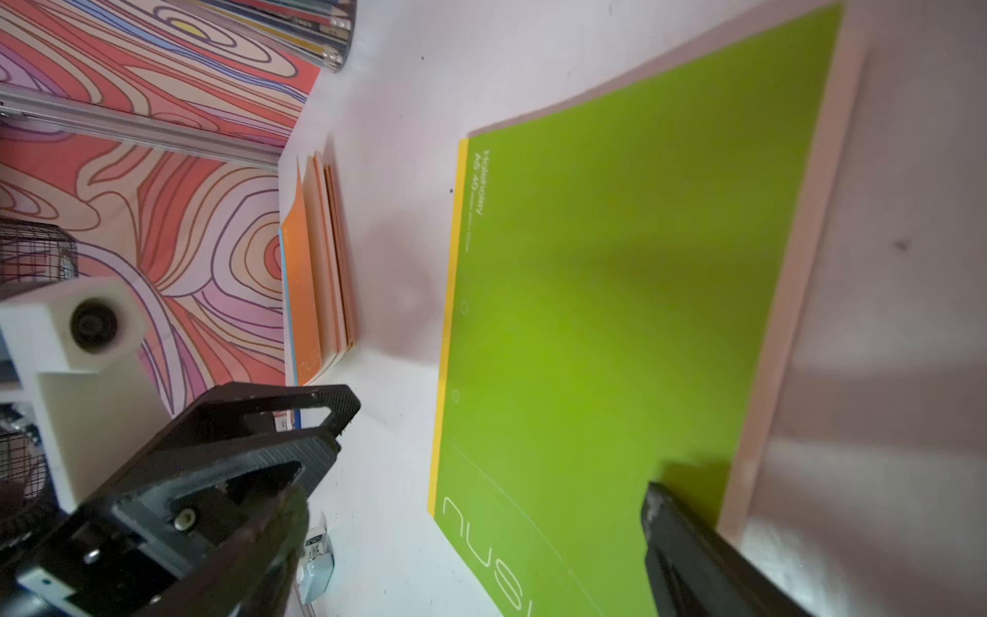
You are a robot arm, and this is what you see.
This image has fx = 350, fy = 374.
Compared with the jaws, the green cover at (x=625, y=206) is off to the right.
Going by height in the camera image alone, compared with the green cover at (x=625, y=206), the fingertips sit lower.
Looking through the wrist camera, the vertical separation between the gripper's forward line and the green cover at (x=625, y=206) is 6 cm up.
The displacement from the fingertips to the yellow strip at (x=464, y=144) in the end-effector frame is 1 cm to the left, 8 cm up and 15 cm forward.
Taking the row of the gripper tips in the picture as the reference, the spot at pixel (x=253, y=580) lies below it.
